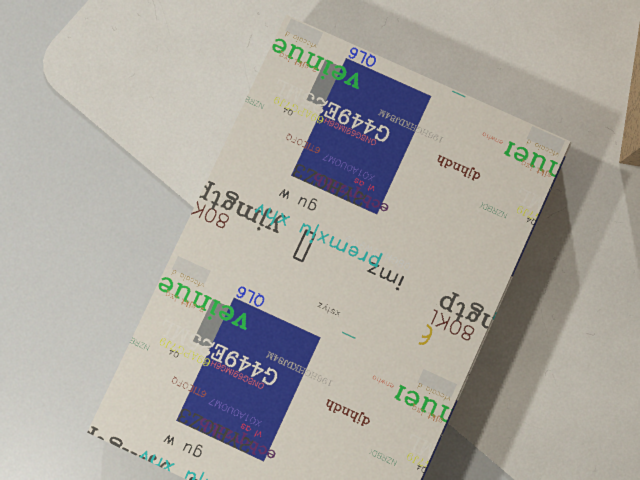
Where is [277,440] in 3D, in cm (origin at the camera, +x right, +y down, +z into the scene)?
(-1.8, 8.5, 50.5)

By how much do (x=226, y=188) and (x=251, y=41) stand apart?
7.9cm

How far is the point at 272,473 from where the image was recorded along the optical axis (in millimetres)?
503

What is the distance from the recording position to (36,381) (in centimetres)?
53.7

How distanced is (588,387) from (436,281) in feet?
0.289

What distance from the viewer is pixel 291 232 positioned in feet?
1.690

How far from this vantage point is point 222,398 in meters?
0.507

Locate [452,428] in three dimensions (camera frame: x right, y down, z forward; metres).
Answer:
(0.059, 0.084, 0.534)

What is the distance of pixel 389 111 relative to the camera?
0.521m

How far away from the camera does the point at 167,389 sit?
508mm

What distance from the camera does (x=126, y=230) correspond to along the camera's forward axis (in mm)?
545

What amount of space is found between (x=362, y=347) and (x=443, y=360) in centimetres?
3.5

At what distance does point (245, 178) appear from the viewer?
518mm

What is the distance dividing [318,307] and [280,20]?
0.139 metres

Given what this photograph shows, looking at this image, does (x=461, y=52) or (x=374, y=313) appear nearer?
(x=374, y=313)

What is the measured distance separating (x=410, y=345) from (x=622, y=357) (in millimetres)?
101

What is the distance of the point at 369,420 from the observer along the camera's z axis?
1.660 ft

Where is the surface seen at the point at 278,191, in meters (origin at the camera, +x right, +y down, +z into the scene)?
(-0.018, -0.021, 0.517)

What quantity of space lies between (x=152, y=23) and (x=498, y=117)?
166mm

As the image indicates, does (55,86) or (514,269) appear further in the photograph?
(55,86)

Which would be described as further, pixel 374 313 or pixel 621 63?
pixel 621 63
